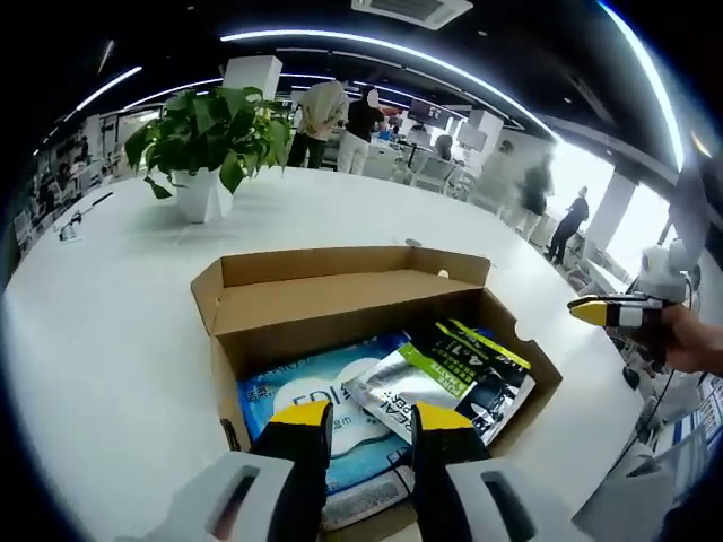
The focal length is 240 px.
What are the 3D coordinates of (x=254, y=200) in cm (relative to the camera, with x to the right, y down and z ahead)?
(-29.7, -23.3, 52.1)

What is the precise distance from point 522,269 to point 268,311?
0.686 m

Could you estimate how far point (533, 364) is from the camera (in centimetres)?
21.3

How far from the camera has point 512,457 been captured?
0.629 ft

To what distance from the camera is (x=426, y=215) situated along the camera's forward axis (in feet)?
2.311

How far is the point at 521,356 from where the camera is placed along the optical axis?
0.743 feet

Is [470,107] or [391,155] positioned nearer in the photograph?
[391,155]

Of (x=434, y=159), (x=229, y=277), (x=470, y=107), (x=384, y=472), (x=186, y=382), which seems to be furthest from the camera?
(x=470, y=107)

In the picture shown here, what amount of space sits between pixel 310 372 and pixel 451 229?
608 mm

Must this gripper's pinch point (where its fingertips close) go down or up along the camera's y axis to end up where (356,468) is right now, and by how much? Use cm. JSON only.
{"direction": "down", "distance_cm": 8.3}

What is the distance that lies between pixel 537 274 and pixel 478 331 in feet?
1.769

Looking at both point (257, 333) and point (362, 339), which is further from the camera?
point (362, 339)

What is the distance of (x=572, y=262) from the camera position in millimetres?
3026

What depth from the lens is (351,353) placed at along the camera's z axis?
213mm

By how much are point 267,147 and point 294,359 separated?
414 millimetres

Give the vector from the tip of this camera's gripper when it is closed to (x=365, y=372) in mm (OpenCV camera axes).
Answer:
(-3, 19, 74)

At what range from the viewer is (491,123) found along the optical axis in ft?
12.271

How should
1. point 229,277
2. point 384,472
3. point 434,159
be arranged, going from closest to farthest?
point 384,472, point 229,277, point 434,159

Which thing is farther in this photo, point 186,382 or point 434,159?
point 434,159

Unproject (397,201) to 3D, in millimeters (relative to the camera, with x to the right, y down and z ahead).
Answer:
(82, -296, 737)

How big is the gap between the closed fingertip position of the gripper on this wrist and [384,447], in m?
0.081

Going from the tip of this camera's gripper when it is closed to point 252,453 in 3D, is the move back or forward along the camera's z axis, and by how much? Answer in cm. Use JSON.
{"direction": "back", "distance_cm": 6.6}

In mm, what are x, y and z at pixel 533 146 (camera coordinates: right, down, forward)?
(3400, -3069, 3426)

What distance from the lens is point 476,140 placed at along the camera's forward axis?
2742mm

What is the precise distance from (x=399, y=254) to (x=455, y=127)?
347.6cm

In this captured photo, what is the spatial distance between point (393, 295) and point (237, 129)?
39.3 centimetres

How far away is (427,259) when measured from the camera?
36.6cm
